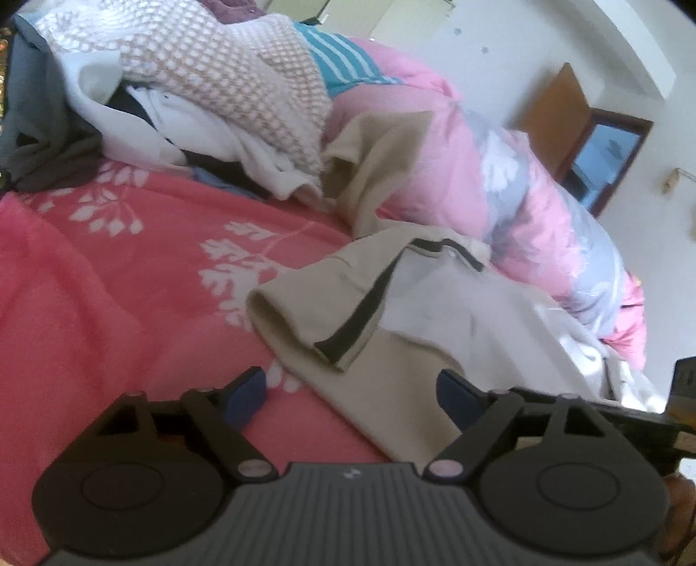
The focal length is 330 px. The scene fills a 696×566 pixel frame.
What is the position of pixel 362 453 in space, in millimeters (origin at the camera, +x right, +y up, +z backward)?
(6, -76, -150)

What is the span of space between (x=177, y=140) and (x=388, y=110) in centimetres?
32.9

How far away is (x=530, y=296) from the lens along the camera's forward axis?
56.8 centimetres

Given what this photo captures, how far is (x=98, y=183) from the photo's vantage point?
0.197 metres

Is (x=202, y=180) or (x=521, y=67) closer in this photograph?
(x=202, y=180)

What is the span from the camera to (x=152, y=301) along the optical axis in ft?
0.486

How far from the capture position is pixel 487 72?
196.5cm

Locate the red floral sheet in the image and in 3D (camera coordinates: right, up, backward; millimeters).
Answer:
[109, 270], at (-135, 17, -145)

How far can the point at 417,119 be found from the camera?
367 millimetres

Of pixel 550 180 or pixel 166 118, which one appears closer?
pixel 166 118

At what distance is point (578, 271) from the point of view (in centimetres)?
63.2

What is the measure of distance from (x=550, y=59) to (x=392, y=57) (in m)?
2.648

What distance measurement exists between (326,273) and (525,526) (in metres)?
0.196

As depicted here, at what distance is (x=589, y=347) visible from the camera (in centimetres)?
47.8

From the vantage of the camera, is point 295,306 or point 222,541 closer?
point 222,541

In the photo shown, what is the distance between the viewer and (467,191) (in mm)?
548

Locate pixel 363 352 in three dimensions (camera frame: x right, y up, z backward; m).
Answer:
(0.008, -0.033, -0.202)

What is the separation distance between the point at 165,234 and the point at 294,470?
0.649ft
